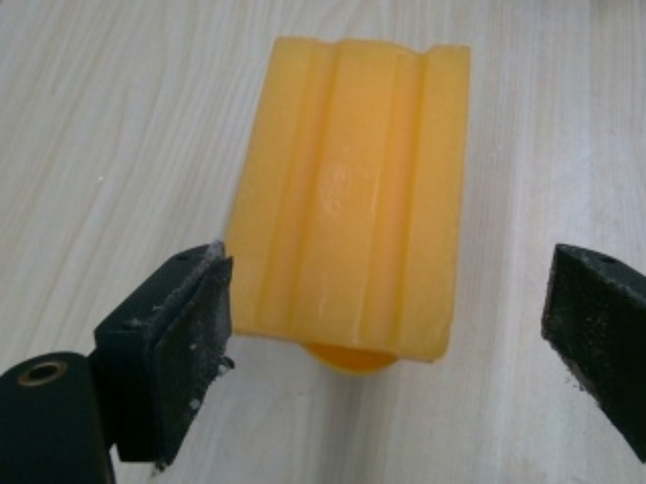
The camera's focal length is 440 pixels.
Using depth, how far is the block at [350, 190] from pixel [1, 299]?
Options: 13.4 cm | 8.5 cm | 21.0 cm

21.0 cm

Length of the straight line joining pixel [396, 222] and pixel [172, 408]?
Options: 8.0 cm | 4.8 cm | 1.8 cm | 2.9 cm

8.0 cm

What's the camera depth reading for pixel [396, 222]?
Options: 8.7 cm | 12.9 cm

12.9 cm

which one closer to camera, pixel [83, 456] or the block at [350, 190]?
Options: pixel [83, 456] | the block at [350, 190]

pixel [83, 456]

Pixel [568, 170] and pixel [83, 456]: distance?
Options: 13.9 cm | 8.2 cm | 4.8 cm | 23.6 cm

23.6 cm

